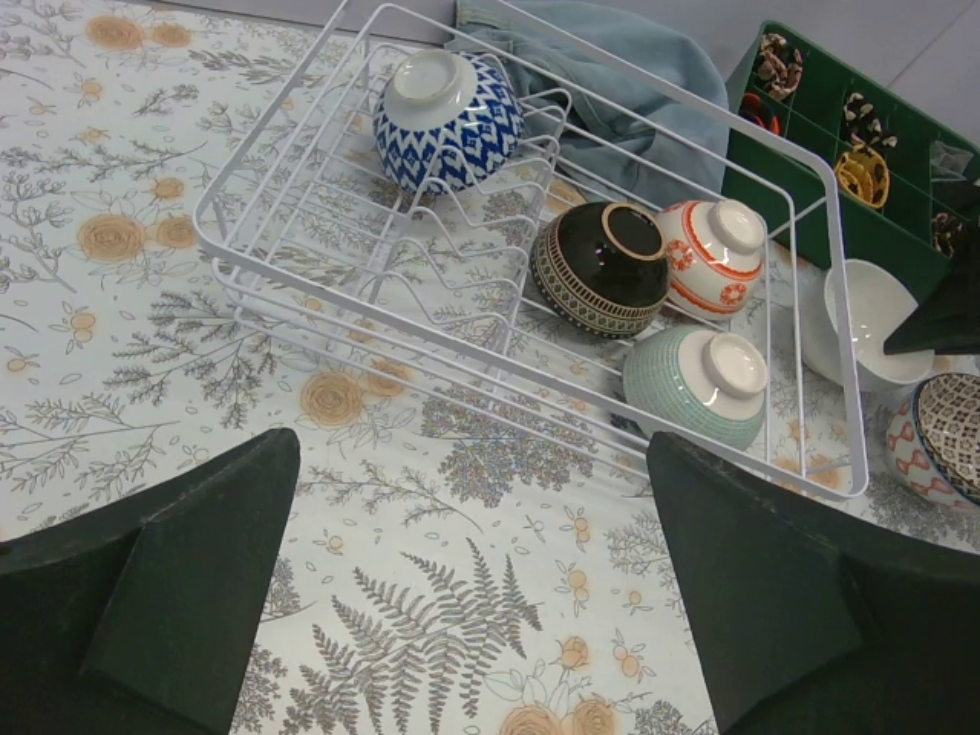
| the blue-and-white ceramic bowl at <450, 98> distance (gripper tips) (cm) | 32.7 |
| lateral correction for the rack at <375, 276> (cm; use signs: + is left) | +7.6 |
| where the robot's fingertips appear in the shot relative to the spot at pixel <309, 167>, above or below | below |
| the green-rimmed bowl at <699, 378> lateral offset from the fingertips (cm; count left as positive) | -14.9 |
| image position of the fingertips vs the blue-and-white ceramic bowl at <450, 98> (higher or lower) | lower |
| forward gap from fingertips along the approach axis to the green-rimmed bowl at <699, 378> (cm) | 17.4 |
